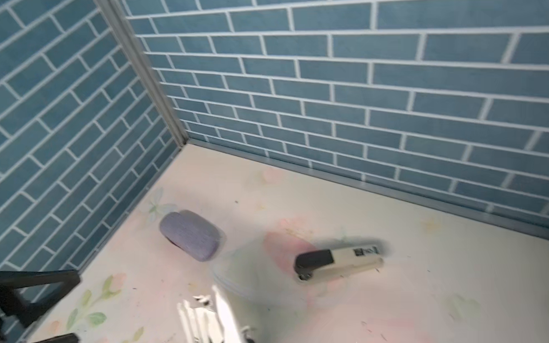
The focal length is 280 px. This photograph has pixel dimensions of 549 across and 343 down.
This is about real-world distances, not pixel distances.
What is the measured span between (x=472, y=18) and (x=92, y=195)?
787 millimetres

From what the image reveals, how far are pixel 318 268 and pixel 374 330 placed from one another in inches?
4.71

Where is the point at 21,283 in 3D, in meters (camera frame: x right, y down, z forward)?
(-0.231, 0.095, 0.219)

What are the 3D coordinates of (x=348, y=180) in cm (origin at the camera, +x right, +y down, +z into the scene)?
(16.0, 2.2, 66.6)

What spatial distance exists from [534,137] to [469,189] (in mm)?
125

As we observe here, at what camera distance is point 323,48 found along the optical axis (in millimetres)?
509

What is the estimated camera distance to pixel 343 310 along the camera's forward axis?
48.9 centimetres

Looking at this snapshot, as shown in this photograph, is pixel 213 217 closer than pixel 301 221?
No

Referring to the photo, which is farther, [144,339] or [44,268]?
[44,268]

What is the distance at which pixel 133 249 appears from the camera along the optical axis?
633mm

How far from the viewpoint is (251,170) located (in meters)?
0.735

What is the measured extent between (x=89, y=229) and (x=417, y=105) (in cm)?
77.2

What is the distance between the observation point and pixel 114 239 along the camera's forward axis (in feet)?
2.162

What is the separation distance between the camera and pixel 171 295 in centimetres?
54.5

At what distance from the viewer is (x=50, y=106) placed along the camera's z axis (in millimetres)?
549

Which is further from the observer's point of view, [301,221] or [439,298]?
[301,221]

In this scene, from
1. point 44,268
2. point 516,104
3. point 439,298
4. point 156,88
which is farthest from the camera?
point 156,88

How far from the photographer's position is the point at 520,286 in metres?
0.483

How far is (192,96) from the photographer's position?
0.744 meters

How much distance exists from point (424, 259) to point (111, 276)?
2.107 feet

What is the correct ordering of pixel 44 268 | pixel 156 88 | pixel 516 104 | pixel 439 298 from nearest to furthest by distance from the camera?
pixel 516 104, pixel 439 298, pixel 44 268, pixel 156 88

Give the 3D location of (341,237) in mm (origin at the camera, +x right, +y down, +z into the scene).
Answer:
(127, 124, 578)

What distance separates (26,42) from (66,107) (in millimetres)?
132
